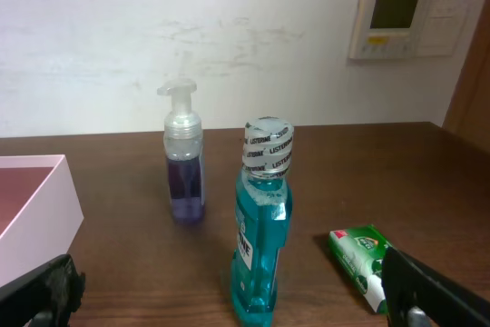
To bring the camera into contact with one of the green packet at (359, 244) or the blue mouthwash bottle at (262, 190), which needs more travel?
the green packet

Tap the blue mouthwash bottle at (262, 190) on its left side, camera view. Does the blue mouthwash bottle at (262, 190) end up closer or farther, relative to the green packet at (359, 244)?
closer

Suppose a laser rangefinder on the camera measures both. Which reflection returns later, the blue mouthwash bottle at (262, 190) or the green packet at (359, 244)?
the green packet

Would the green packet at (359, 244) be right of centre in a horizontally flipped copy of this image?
no

